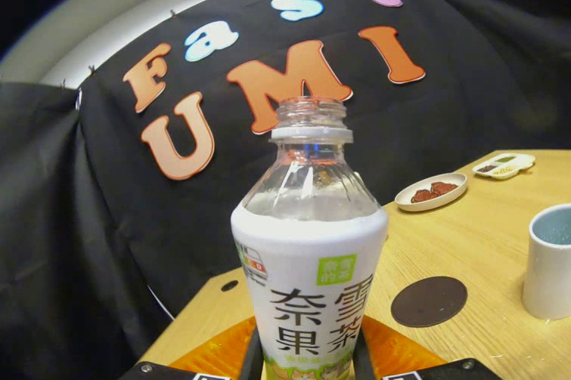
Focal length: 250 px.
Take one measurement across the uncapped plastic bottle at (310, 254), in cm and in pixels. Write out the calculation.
Real span ≈ 5.1 cm
Edges: (244, 270), (386, 237)
Span in the image = √((386 − 244)² + (270 − 237)²) = 146 px
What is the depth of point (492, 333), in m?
0.155
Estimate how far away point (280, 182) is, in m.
0.081
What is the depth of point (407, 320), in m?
0.234
